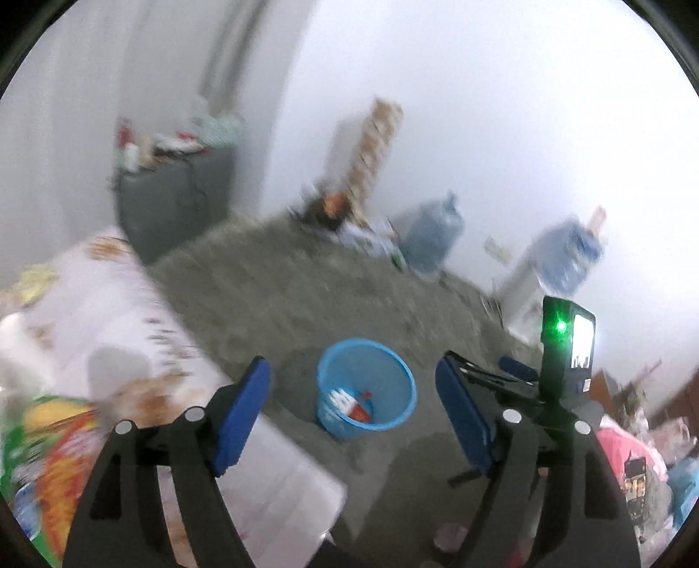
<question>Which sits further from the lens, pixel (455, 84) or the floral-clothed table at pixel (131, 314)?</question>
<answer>pixel (455, 84)</answer>
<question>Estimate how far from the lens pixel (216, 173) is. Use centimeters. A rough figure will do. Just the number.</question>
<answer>100</answer>
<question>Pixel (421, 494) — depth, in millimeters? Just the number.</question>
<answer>616</answer>
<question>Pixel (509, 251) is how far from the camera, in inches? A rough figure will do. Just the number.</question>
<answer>55</answer>
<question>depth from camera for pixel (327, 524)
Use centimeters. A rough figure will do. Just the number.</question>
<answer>18</answer>
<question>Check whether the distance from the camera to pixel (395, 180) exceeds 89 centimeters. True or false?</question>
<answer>True.</answer>
